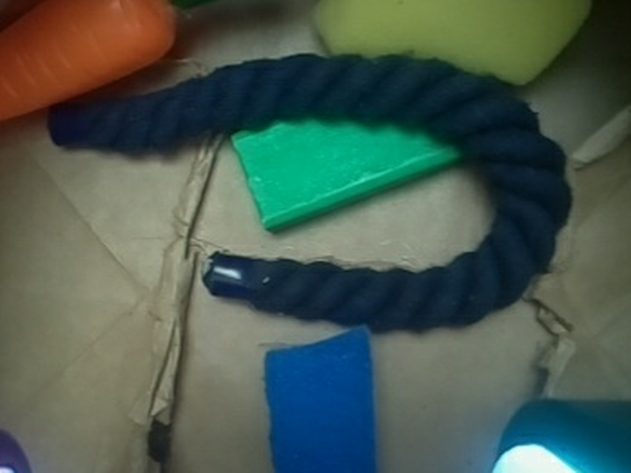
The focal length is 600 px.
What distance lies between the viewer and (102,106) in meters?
0.172

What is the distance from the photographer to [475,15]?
14.9 centimetres

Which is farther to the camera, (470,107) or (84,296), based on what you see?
(84,296)

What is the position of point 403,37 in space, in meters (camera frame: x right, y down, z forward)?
(0.022, -0.050, 0.155)

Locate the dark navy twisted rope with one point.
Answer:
[528,203]

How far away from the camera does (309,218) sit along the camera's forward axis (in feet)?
0.577

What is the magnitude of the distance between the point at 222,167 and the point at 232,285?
3.7cm

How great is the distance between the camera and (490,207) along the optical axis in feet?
0.582

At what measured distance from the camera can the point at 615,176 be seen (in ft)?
0.563

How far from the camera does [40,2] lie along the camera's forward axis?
165mm

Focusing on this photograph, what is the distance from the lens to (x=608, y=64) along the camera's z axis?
0.169 meters

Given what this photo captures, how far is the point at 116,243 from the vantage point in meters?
0.181

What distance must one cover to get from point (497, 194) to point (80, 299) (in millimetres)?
126

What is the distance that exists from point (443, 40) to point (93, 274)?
121mm

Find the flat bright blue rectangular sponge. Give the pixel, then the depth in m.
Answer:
[323,466], 0.158 m

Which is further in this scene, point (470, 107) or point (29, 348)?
point (29, 348)

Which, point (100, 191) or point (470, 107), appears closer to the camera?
point (470, 107)

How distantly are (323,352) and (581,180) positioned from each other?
8.5cm

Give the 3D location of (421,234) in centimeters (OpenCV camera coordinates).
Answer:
(3.1, -0.1, 17.8)
